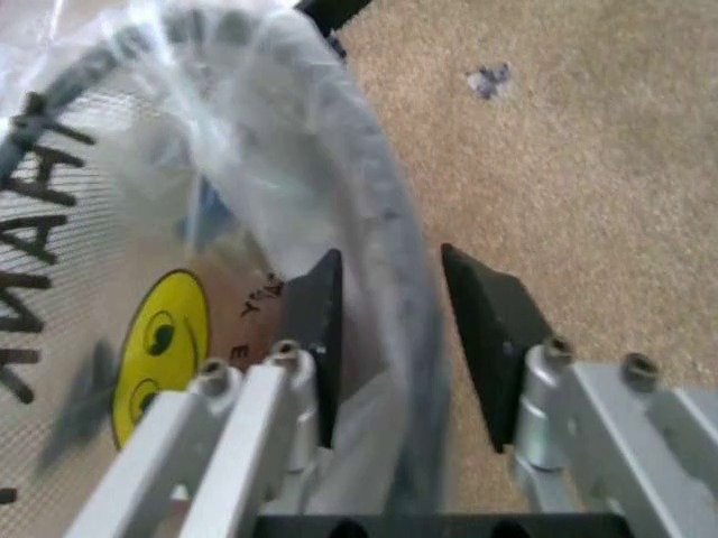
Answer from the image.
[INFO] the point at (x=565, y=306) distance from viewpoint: 310 millimetres
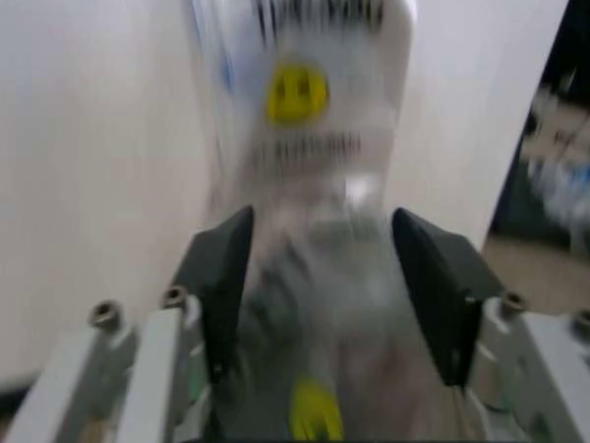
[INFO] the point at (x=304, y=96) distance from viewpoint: 439 millimetres
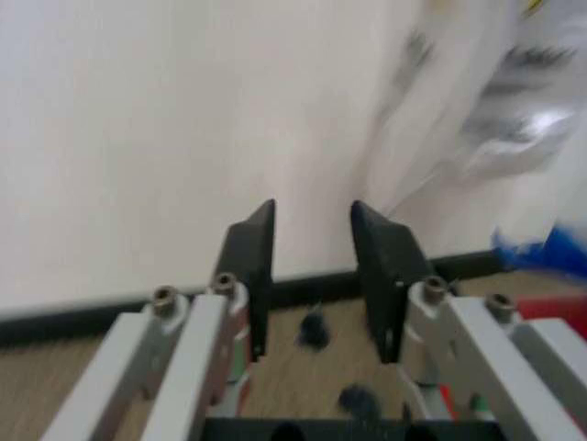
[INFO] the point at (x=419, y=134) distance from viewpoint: 263 millimetres
